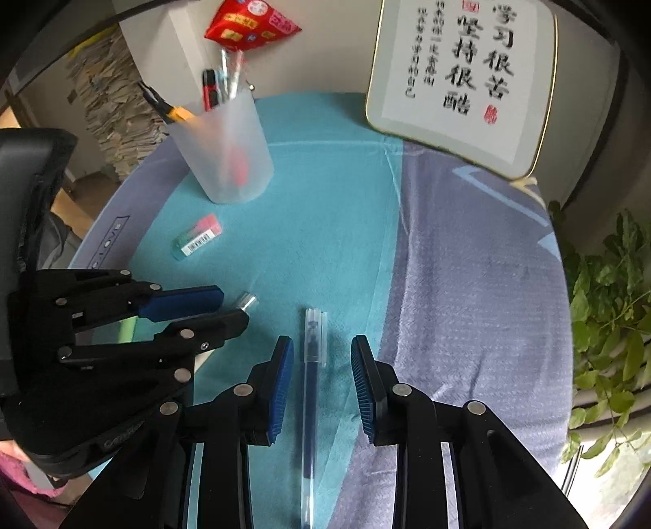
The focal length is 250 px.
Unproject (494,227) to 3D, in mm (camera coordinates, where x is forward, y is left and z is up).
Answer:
(163, -136, 41)

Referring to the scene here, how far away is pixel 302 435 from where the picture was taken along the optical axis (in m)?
0.12

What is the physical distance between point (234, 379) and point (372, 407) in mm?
96

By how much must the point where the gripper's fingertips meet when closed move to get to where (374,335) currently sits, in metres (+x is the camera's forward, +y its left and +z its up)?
(0.010, -0.028, 0.004)

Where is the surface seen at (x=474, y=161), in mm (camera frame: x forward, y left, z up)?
(197, -150, 116)

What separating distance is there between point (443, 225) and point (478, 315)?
72 mm

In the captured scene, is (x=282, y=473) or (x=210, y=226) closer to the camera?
(x=282, y=473)

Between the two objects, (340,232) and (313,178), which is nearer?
(340,232)

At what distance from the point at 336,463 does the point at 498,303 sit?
138 millimetres

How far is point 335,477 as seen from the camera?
101 mm

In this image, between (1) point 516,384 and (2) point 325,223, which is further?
(2) point 325,223

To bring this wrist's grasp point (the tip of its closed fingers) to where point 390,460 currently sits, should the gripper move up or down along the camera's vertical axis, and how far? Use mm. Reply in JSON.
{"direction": "down", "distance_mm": 58}

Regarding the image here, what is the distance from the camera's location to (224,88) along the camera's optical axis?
156mm

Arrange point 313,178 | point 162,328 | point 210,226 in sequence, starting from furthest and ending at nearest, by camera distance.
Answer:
1. point 313,178
2. point 210,226
3. point 162,328

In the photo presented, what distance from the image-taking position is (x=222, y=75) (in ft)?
0.49

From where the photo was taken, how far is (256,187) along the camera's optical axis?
206mm

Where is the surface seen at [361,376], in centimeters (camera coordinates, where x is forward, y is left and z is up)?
(9.2, -1.5, -3.8)

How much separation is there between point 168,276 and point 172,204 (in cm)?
10.0

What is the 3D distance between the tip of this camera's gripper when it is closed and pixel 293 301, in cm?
4.0

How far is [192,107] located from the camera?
163 mm

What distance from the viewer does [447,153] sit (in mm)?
210

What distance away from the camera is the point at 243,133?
162 mm

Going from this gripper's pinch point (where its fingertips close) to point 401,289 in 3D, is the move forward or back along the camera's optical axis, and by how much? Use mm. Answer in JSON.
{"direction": "forward", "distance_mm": 21}

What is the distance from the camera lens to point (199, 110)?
0.17 meters

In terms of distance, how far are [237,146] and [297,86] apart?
19.82 inches

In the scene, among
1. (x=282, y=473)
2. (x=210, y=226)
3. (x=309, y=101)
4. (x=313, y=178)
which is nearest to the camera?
(x=282, y=473)

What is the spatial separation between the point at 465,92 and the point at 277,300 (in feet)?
0.84
